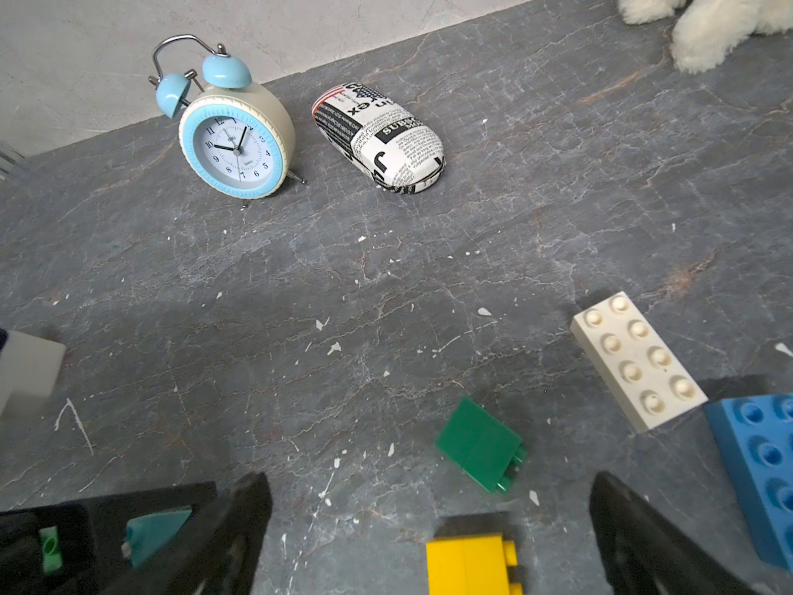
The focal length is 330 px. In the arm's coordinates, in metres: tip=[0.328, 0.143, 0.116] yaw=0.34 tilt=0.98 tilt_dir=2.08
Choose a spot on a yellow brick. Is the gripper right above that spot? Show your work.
Yellow brick: at (471, 564)
Where the gripper would land: (478, 489)
Error right in the picture ≈ -0.005 m
Error up in the picture ≈ -0.030 m
Picture right, in the arm's axes = (cos(yaw), sin(yaw)) = (cos(0.34), sin(0.34)) = (0.943, 0.333)
Picture up, in the arm's axes = (-sin(yaw), cos(yaw)) = (-0.333, 0.943)
Move = error right × picture right + error up × picture up = -0.005 × (0.943, 0.333) + (-0.030) × (-0.333, 0.943) = (0.005, -0.030) m
Goal = tip + move = (0.328, 0.143) + (0.005, -0.030) = (0.333, 0.113) m
Distance to move = √(0.005² + (-0.030)²) = 0.030 m
Lined up (within 0.02 m)? 0.030 ≥ 0.02, so no
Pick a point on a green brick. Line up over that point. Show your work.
Green brick: at (479, 451)
Where the gripper would land: (478, 489)
Error right in the picture ≈ 0.002 m
Error up in the picture ≈ 0.016 m
Picture right, in the arm's axes = (cos(yaw), sin(yaw)) = (cos(0.34), sin(0.34)) = (0.943, 0.333)
Picture up, in the arm's axes = (-sin(yaw), cos(yaw)) = (-0.333, 0.943)
Move = error right × picture right + error up × picture up = 0.002 × (0.943, 0.333) + 0.016 × (-0.333, 0.943) = (-0.003, 0.016) m
Goal = tip + move = (0.328, 0.143) + (-0.003, 0.016) = (0.325, 0.159) m
Distance to move = √((-0.003)² + 0.016²) = 0.016 m
Already lined up (within 0.02 m)? 0.016 < 0.02, so yes
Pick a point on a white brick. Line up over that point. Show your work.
White brick: at (638, 361)
Where the gripper would land: (478, 489)
Error right in the picture ≈ 0.088 m
Error up in the picture ≈ 0.056 m
Picture right, in the arm's axes = (cos(yaw), sin(yaw)) = (cos(0.34), sin(0.34)) = (0.943, 0.333)
Picture up, in the arm's axes = (-sin(yaw), cos(yaw)) = (-0.333, 0.943)
Move = error right × picture right + error up × picture up = 0.088 × (0.943, 0.333) + 0.056 × (-0.333, 0.943) = (0.064, 0.082) m
Goal = tip + move = (0.328, 0.143) + (0.064, 0.082) = (0.392, 0.225) m
Distance to move = √(0.064² + 0.082²) = 0.104 m
Already lined up (within 0.02 m)? 0.104 ≥ 0.02, so no
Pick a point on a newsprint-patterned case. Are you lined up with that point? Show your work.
Newsprint-patterned case: at (380, 136)
Where the gripper would land: (478, 489)
Error right in the picture ≈ -0.062 m
Error up in the picture ≈ 0.234 m
Picture right, in the arm's axes = (cos(yaw), sin(yaw)) = (cos(0.34), sin(0.34)) = (0.943, 0.333)
Picture up, in the arm's axes = (-sin(yaw), cos(yaw)) = (-0.333, 0.943)
Move = error right × picture right + error up × picture up = -0.062 × (0.943, 0.333) + 0.234 × (-0.333, 0.943) = (-0.136, 0.200) m
Goal = tip + move = (0.328, 0.143) + (-0.136, 0.200) = (0.192, 0.343) m
Distance to move = √((-0.136)² + 0.200²) = 0.242 m
Lined up (within 0.02 m)? 0.242 ≥ 0.02, so no
